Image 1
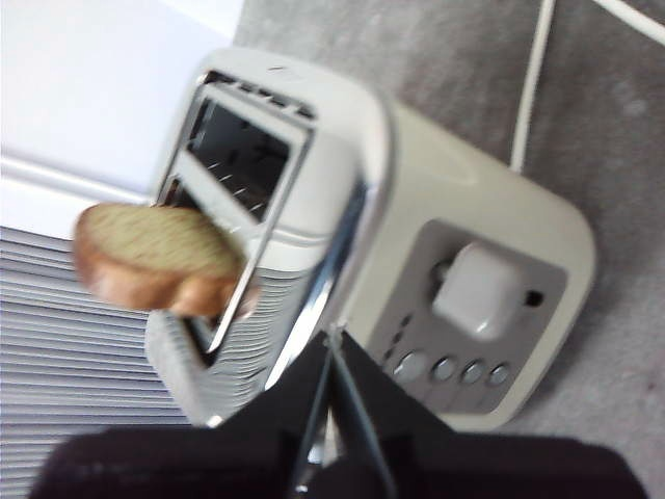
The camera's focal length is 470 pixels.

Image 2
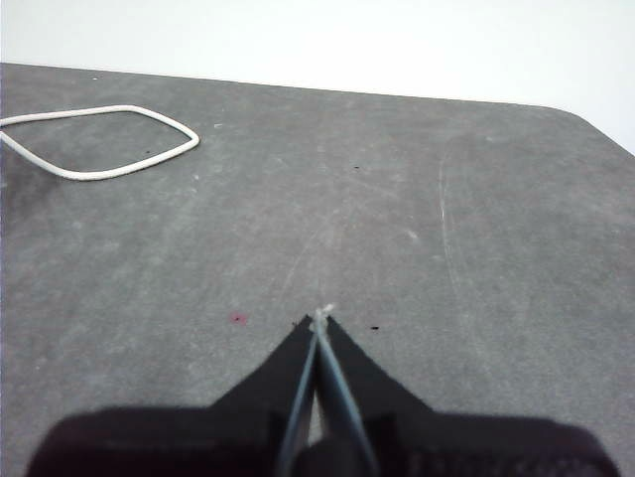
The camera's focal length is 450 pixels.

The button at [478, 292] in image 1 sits 0.162 meters from the camera.
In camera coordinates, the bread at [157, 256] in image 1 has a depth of 0.221 meters.
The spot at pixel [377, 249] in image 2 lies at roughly 0.366 meters from the camera.
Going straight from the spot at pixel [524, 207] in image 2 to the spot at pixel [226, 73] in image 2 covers 0.487 meters.
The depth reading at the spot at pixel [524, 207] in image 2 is 0.448 meters.
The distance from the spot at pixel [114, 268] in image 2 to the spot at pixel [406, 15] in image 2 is 0.557 meters.
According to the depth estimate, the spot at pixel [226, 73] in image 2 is 0.698 meters from the camera.
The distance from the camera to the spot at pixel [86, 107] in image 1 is 0.869 meters.
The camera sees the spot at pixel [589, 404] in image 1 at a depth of 0.252 meters.
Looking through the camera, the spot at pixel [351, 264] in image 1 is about 0.160 meters away.
